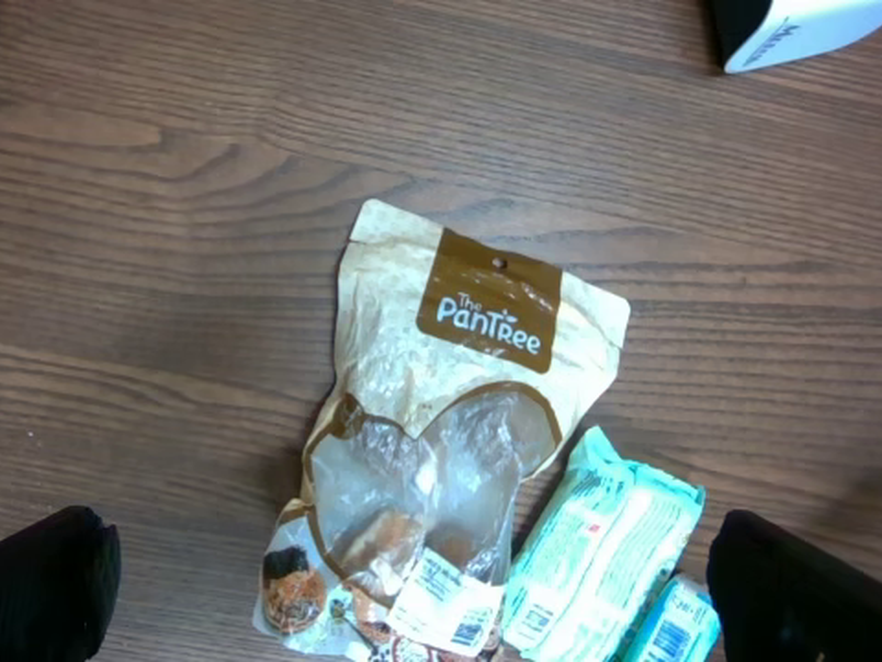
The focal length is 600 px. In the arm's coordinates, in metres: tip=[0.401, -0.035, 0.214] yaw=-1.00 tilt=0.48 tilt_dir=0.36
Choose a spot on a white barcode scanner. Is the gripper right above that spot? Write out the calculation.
White barcode scanner: pixel (774, 30)
Going straight down, the gripper lands at: (351, 406)
Gap right in the picture ≈ 0.203 m
Gap up in the picture ≈ 0.185 m
Picture right, in the arm's axes = (cos(yaw), sin(yaw)) = (cos(-1.00), sin(-1.00)) = (0.540, -0.841)
Picture up, in the arm's axes = (-sin(yaw), cos(yaw)) = (0.841, 0.540)
Move = gap right × picture right + gap up × picture up = 0.203 × (0.540, -0.841) + 0.185 × (0.841, 0.540) = (0.265, -0.071) m
Goal = tip + move = (0.401, -0.035) + (0.265, -0.071) = (0.666, -0.106) m
Length of the move = √(0.265² + (-0.071)²) = 0.274 m
Lined up (within 0.02 m)? 0.274 ≥ 0.02, so no
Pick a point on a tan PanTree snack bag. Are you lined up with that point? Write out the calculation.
Tan PanTree snack bag: pixel (480, 337)
Going straight down, the gripper lands at: (351, 406)
Gap right in the picture ≈ 0.061 m
Gap up in the picture ≈ 0.033 m
Picture right, in the arm's axes = (cos(yaw), sin(yaw)) = (cos(-1.00), sin(-1.00)) = (0.540, -0.841)
Picture up, in the arm's axes = (-sin(yaw), cos(yaw)) = (0.841, 0.540)
Move = gap right × picture right + gap up × picture up = 0.061 × (0.540, -0.841) + 0.033 × (0.841, 0.540) = (0.061, -0.033) m
Goal = tip + move = (0.401, -0.035) + (0.061, -0.033) = (0.462, -0.068) m
Length of the move = √(0.061² + (-0.033)²) = 0.069 m
Lined up (within 0.02 m)? 0.069 ≥ 0.02, so no
